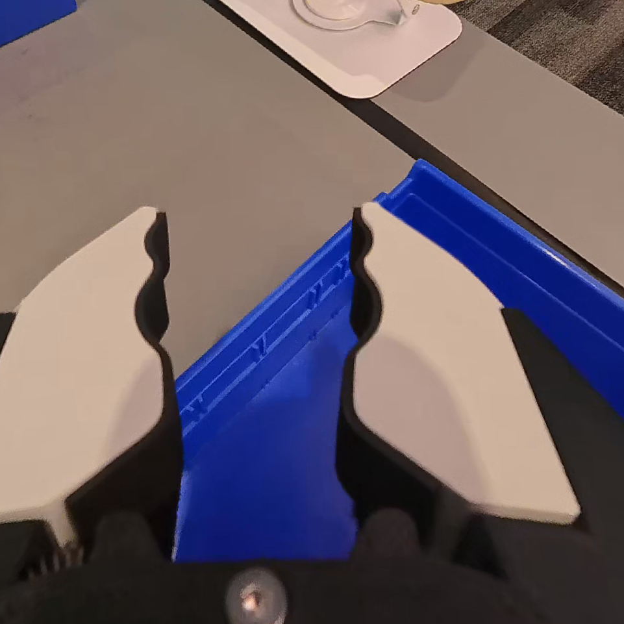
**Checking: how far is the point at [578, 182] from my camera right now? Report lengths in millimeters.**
Close to 445 mm.

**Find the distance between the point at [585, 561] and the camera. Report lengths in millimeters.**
Maybe 65 mm.

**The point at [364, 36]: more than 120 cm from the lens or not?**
Nope

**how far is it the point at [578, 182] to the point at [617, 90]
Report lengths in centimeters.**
About 134.2 cm apart.

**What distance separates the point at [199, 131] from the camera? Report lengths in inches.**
16.7 in or so.

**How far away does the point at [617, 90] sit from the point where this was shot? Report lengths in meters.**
I'd say 1.495 m.

